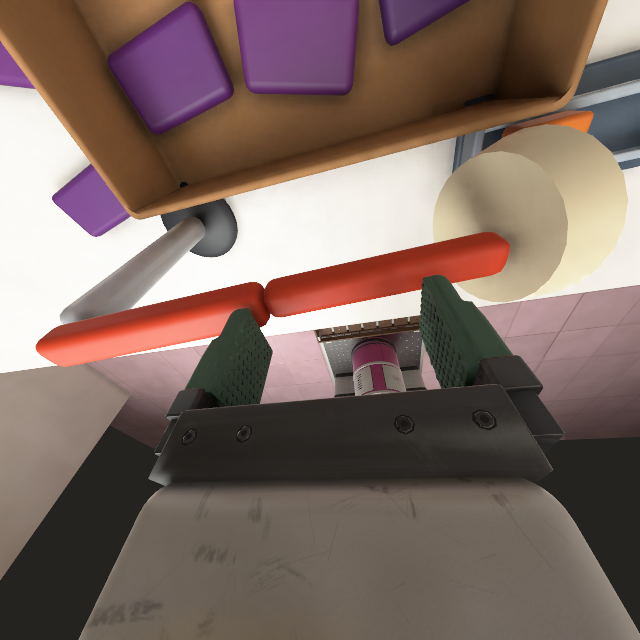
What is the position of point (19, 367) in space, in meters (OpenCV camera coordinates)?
(-0.832, 0.131, 0.644)

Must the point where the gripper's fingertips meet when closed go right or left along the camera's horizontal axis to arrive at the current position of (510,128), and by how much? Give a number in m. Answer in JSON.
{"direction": "right", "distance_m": 0.179}

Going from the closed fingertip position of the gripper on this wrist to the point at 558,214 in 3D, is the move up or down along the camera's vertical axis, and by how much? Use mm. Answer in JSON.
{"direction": "up", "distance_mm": 48}

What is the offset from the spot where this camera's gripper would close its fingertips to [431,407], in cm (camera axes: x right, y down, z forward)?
(1.9, 2.2, -7.3)

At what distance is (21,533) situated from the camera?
4.658 ft

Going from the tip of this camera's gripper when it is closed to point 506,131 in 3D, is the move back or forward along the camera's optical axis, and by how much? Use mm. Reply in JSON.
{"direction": "forward", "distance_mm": 103}

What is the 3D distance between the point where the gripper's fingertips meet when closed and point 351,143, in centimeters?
22.7

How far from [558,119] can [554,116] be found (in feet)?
0.048

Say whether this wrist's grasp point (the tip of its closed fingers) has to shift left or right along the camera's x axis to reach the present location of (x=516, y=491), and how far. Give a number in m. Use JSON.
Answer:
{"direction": "right", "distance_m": 0.028}

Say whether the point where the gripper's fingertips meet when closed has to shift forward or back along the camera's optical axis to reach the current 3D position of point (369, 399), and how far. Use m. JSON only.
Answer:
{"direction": "back", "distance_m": 0.067}

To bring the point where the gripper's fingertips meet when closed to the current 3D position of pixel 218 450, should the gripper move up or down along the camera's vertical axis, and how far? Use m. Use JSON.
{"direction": "down", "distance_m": 0.036}

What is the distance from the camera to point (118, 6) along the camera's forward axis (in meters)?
0.215

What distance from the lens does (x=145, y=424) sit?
2.635 meters

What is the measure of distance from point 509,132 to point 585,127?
57 millimetres

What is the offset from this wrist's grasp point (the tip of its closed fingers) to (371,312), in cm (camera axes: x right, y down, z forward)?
(9.3, -1.5, 33.0)

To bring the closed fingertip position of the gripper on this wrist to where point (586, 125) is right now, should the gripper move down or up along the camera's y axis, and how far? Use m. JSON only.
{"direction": "up", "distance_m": 0.175}

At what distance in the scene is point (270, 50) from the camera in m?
0.215

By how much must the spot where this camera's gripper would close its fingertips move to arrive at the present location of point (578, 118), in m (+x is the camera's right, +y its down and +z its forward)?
(0.221, -0.179, 0.076)

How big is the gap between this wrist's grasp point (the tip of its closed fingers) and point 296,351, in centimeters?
156.4
